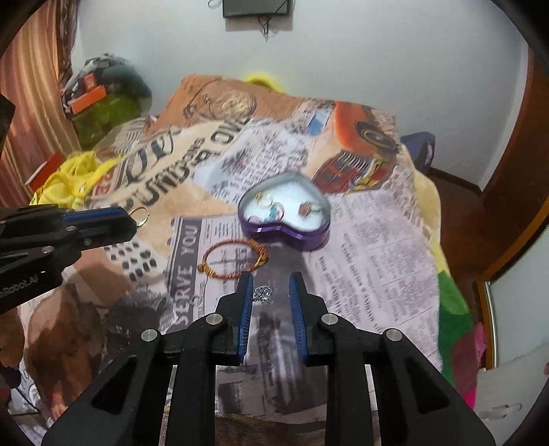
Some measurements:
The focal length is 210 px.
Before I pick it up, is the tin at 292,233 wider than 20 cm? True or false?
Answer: False
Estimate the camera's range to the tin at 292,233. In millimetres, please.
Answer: 214 mm
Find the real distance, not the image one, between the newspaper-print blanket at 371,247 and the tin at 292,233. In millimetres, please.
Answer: 94 mm
